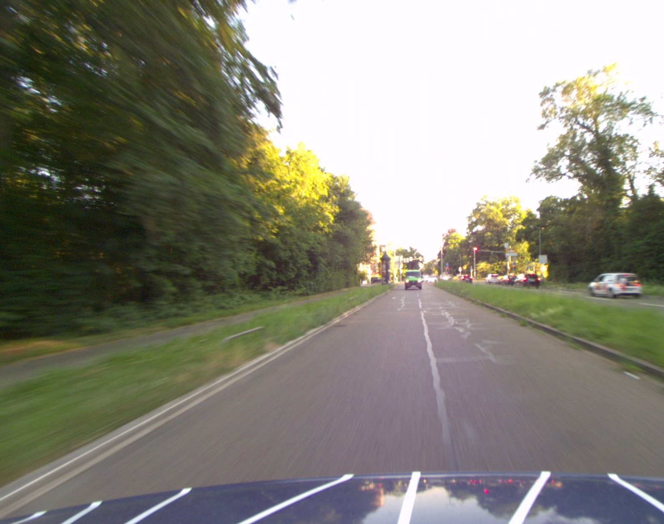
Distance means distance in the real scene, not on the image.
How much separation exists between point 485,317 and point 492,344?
228 inches

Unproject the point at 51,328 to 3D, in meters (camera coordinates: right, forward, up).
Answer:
(-6.39, 10.73, -1.63)

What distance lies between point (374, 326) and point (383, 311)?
5.13 m

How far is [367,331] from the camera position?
11815 millimetres

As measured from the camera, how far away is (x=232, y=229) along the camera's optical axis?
873 cm

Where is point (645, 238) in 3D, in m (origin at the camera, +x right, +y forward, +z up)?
(25.73, 26.86, 2.07)

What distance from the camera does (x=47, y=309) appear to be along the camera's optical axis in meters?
10.9

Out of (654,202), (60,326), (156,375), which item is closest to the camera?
(156,375)

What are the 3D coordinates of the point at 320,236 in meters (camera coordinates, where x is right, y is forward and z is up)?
(-0.55, 31.83, 2.00)

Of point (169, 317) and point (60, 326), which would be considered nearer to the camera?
point (60, 326)

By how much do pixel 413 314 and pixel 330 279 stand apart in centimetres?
2121

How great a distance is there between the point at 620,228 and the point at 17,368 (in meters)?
40.9

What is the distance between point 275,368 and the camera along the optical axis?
25.3ft

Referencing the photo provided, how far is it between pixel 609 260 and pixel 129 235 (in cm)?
3832

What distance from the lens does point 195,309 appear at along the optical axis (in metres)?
17.2

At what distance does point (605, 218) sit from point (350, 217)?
2736 centimetres

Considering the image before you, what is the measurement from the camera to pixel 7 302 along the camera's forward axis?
10155 mm

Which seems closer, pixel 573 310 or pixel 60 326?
pixel 573 310

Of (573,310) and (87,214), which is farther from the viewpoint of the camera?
(87,214)

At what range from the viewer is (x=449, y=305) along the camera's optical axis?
19359mm

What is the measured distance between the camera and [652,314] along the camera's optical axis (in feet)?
22.3

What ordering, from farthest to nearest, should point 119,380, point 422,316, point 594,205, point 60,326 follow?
point 594,205 > point 422,316 > point 60,326 > point 119,380

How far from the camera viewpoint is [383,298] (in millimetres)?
28876
